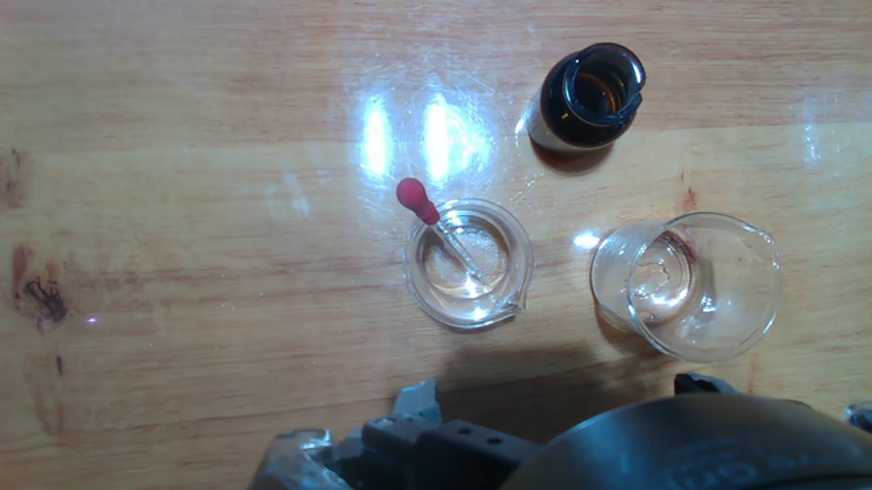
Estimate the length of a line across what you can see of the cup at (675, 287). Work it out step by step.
Physical size ≈ 12.3 cm
Endpoints: (593, 287), (780, 287)
Apparent size = 780 - 593 = 187 px
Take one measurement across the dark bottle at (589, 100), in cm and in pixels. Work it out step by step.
Physical size ≈ 5.2 cm
Endpoints: (547, 78), (630, 121)
Apparent size = sqrt((630 - 547)^2 + (121 - 78)^2) = 93 px
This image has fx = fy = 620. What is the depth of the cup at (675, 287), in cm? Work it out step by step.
Distance from the camera = focal length * physical size / apparent size = 620 * 12.3 / 187 = 40.8 cm
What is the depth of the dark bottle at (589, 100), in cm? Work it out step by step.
Distance from the camera = focal length * physical size / apparent size = 620 * 5.2 / 93 = 34.7 cm
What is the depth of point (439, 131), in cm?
42.2
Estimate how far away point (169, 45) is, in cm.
42.2
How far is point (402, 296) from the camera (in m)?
0.425
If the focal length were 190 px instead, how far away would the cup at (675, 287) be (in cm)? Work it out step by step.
Distance from the camera = focal length * physical size / apparent size = 190 * 12.3 / 187 = 12.5 cm
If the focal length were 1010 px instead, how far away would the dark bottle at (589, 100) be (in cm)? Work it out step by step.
Distance from the camera = focal length * physical size / apparent size = 1010 * 5.2 / 93 = 56.5 cm
